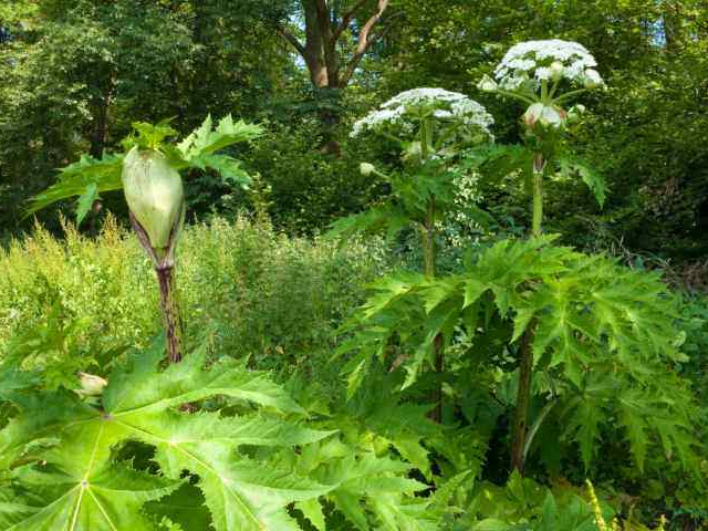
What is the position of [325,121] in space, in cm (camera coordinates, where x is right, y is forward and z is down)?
(-68, 1421, -348)

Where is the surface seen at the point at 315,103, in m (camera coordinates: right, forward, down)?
(-0.88, 13.65, -3.76)

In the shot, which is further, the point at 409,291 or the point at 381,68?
the point at 381,68

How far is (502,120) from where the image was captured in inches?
419

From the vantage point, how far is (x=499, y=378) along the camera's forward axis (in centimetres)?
282

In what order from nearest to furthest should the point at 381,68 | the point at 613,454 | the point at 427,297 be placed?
the point at 427,297 < the point at 613,454 < the point at 381,68

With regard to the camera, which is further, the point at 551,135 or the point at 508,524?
the point at 551,135

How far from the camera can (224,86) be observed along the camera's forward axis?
15.4 metres

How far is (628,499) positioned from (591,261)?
1.30m

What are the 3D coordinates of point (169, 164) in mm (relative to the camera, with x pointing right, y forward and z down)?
(-329, 1058, -181)

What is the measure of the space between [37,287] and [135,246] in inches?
63.1

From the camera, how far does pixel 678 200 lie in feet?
25.7

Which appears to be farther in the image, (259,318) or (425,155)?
(259,318)

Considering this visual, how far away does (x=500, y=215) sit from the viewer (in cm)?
808

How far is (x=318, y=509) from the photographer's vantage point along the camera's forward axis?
1001 mm

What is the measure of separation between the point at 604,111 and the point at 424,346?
9998 mm

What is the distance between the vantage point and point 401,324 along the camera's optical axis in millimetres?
1794

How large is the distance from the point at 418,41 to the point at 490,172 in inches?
488

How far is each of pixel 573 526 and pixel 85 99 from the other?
1592 cm

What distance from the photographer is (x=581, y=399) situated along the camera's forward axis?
1.97 meters

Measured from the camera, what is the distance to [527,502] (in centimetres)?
187

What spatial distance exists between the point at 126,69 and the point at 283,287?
1163 centimetres

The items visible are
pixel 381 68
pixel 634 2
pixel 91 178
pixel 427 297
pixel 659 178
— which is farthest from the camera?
pixel 381 68
